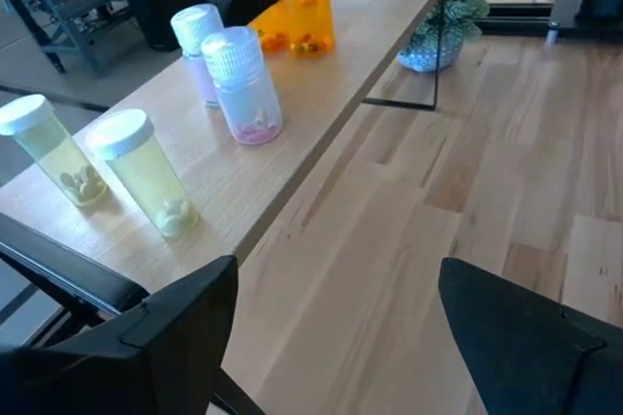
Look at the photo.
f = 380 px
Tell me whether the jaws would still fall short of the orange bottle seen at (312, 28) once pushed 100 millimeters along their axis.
Yes
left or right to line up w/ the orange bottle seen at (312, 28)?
Looks like left.
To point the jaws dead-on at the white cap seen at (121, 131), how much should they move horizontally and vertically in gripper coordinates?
To center the white cap seen at (121, 131) on the tool axis, the gripper moves 8.8 centimeters to the left and 3.4 centimeters up.
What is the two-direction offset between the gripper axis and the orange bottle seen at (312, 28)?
Go 1.2 centimeters to the left and 9.1 centimeters up.
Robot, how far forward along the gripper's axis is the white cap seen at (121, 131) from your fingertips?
Estimated 5.7 centimeters.
